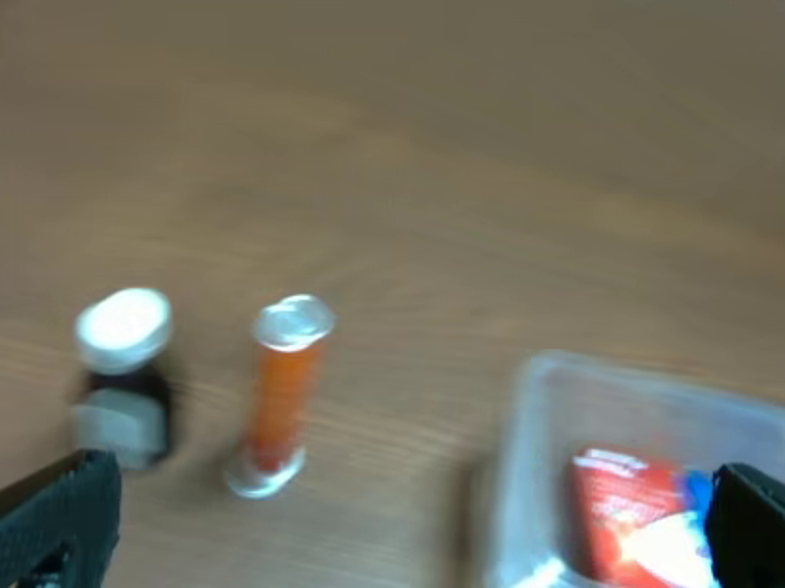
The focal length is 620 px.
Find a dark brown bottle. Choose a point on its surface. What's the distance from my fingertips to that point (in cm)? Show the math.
Where the fingertips would meet: pixel (406, 485), depth ≈ 9.5 cm
Dark brown bottle: pixel (126, 325), depth ≈ 28.2 cm
Ahead = object depth - fingertip depth = 28.2 - 9.5 = 18.7 cm
Right of the fingertips ≈ -13.1 cm
Down from the fingertips ≈ -0.7 cm
Total distance = √(ahead² + right² + down²) = √(18.7² + (-13.1)² + (-0.7)²) = 22.8 cm
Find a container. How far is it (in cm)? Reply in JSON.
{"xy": [588, 401], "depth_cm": 36.1}
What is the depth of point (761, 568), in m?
0.08
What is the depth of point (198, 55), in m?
0.66
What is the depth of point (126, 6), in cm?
62.7
